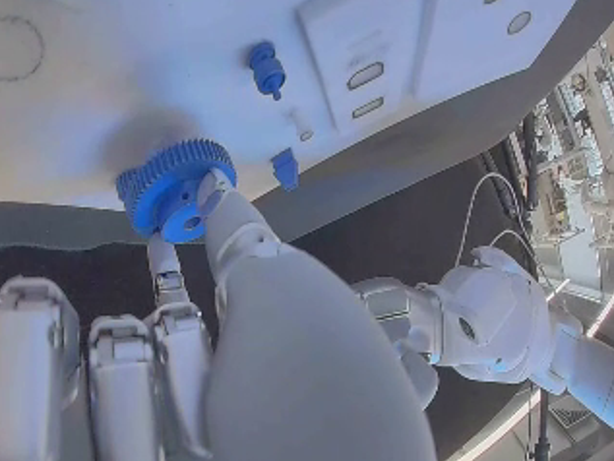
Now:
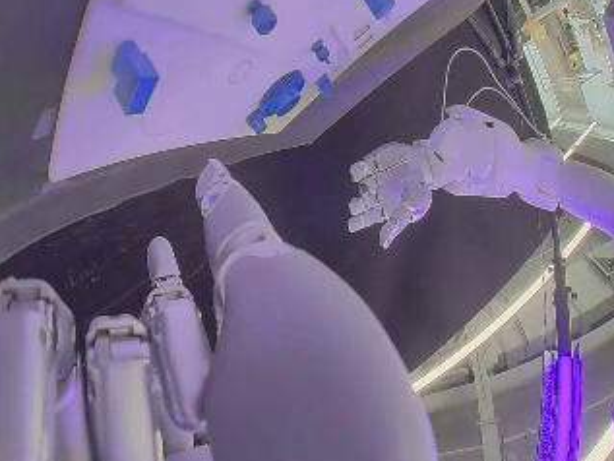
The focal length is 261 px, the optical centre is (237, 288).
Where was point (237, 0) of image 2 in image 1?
moved
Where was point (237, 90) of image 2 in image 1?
[35, 106]
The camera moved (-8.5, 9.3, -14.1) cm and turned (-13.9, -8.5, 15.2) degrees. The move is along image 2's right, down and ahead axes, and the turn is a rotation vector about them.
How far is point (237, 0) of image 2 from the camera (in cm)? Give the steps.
Same point in image 1: it moved, so can't triangulate
Depth by eye ≈ 10.4 cm
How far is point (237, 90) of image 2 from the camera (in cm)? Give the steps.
Same point in image 1: (35, 106)
Lens distortion: too large to triangulate
Depth by eye ≈ 21.6 cm
